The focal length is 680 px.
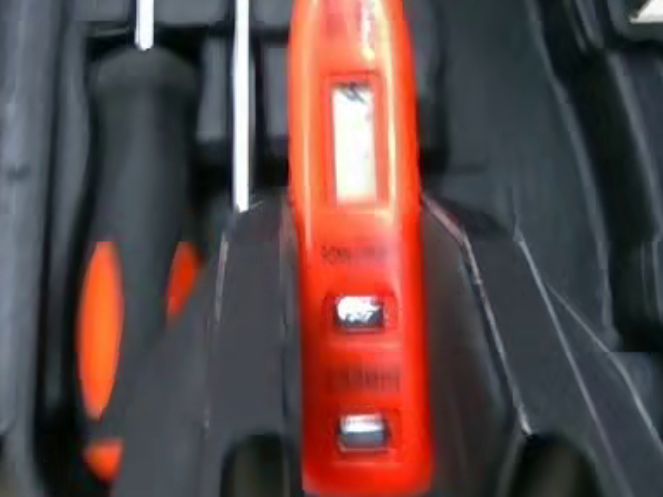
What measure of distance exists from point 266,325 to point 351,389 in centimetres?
2.3

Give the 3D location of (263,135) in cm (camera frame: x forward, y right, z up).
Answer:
(15.2, -1.6, 2.6)

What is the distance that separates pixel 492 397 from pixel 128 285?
91 mm

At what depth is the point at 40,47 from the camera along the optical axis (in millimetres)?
148

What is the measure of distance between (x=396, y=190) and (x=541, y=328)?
0.03m

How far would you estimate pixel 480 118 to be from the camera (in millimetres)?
167

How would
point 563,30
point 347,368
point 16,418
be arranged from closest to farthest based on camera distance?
point 347,368, point 16,418, point 563,30

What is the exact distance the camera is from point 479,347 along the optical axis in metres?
0.07

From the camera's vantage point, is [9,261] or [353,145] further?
[9,261]

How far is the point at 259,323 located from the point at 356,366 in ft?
0.07

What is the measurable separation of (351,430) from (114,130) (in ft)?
0.30

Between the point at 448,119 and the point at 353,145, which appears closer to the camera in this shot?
the point at 353,145

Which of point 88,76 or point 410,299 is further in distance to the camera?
point 88,76

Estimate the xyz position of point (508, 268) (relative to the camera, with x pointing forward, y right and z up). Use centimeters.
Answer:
(7.1, 1.9, -0.2)

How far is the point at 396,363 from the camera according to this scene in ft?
0.28

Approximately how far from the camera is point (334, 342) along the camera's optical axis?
8.4cm

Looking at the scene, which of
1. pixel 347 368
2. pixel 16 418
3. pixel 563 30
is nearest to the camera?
pixel 347 368

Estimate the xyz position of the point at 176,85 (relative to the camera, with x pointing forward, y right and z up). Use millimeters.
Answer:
(149, -35, 37)

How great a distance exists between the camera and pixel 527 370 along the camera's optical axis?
62mm

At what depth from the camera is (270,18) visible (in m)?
0.15

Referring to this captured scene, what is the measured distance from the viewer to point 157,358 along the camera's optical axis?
6.4cm

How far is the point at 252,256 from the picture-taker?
0.245 feet
